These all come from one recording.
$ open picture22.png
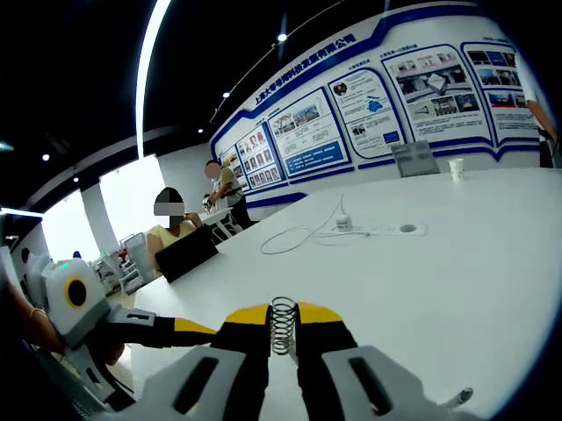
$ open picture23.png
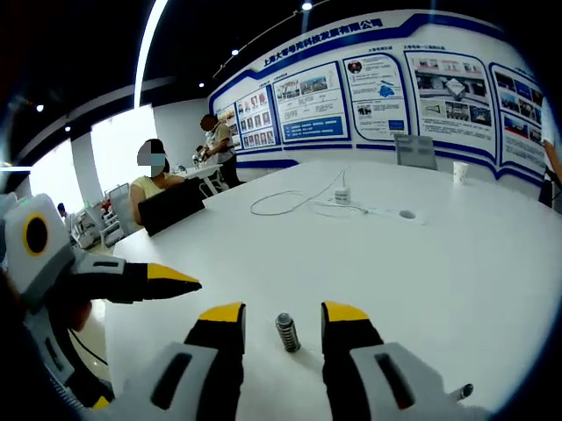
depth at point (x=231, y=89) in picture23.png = 310 cm
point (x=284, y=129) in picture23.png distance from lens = 270 cm
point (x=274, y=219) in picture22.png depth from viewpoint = 86 cm
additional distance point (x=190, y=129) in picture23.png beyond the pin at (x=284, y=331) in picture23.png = 370 cm
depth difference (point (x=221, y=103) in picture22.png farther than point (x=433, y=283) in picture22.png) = 281 cm
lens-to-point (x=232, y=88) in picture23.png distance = 307 cm
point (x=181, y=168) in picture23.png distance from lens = 294 cm
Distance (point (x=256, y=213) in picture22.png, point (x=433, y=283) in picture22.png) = 417 cm
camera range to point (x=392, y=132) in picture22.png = 161 cm
